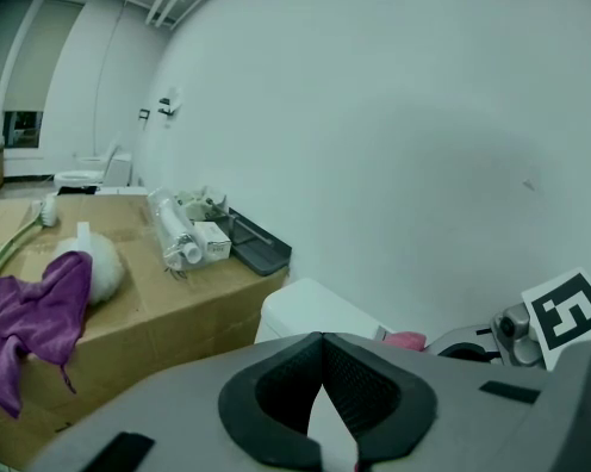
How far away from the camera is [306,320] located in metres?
0.217

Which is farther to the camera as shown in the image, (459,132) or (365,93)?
(365,93)

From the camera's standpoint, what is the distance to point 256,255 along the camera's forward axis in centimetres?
46.2

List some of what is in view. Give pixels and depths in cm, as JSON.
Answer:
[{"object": "tank", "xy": [310, 306], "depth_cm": 24.5}]

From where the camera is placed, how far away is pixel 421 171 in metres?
0.277

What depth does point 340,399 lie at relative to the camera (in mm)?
74

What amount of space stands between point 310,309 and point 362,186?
0.260 metres

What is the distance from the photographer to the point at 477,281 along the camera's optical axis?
0.224 m

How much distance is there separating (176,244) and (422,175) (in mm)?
512

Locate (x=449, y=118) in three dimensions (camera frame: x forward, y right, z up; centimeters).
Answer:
(23.2, 28.0, 22.8)

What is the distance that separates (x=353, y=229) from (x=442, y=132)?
0.263 meters

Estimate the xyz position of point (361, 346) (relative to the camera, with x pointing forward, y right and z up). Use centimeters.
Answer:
(8.0, 3.3, -5.8)

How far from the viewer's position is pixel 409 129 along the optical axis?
281 millimetres

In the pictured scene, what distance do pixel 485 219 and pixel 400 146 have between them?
0.210 m

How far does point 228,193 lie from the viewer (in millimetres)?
621

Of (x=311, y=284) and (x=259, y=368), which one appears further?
(x=311, y=284)

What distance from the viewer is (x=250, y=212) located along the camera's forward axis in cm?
55.3

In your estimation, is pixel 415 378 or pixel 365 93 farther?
pixel 365 93
